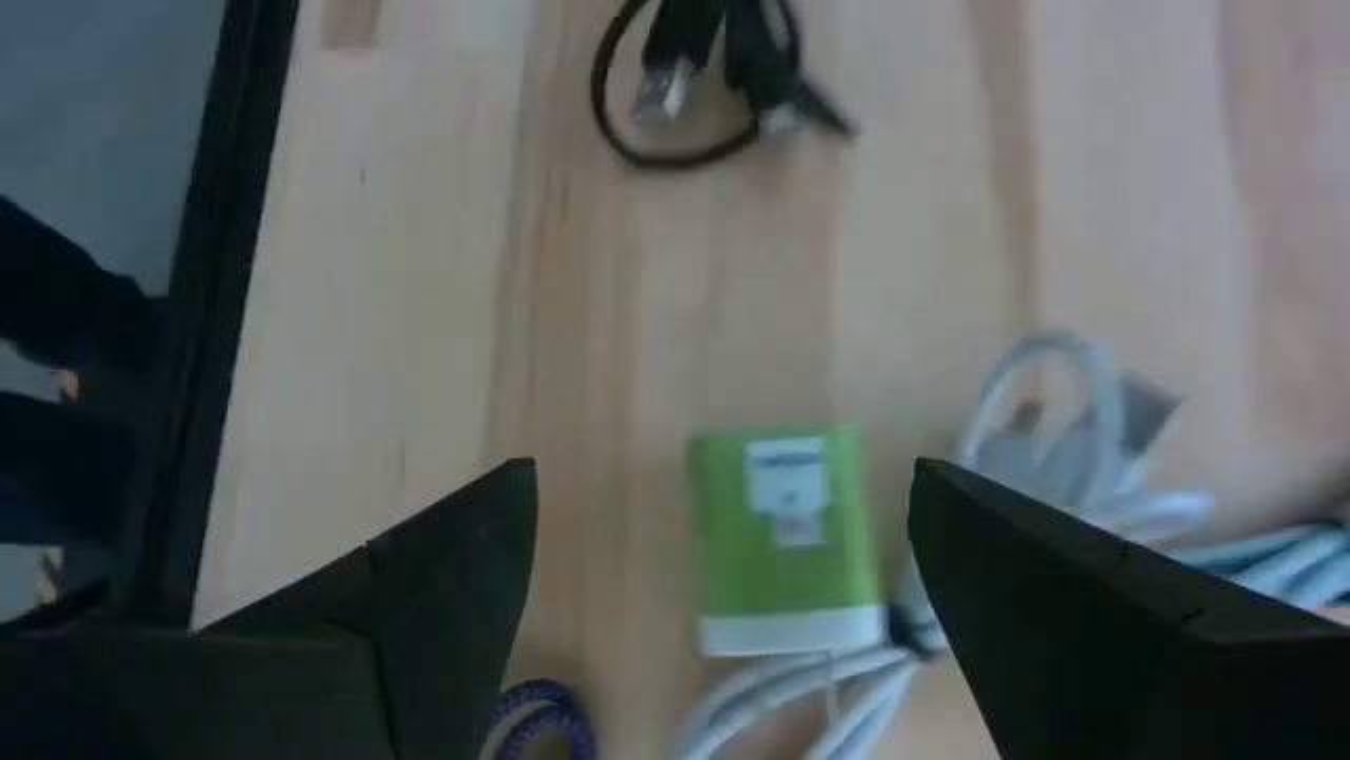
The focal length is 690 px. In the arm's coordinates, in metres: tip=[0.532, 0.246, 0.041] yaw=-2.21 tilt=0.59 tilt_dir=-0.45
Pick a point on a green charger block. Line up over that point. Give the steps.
Green charger block: at (787, 537)
Where the gripper would land: (739, 500)
Error right in the picture ≈ 0.008 m
Error up in the picture ≈ -0.005 m
Picture right, in the arm's axes = (cos(yaw), sin(yaw)) = (cos(-2.21), sin(-2.21)) = (-0.597, -0.803)
Picture up, in the arm's axes = (-sin(yaw), cos(yaw)) = (0.803, -0.597)
Move = error right · picture right + error up · picture up = 0.008 · (-0.597, -0.803) + (-0.005) · (0.803, -0.597) = (-0.009, -0.003) m
Target = tip + move = (0.532, 0.246) + (-0.009, -0.003) = (0.523, 0.243) m
Distance to move = √((-0.009)² + (-0.003)²) = 0.009 m
Already lined up (within 0.02 m)? 0.009 < 0.02, so yes
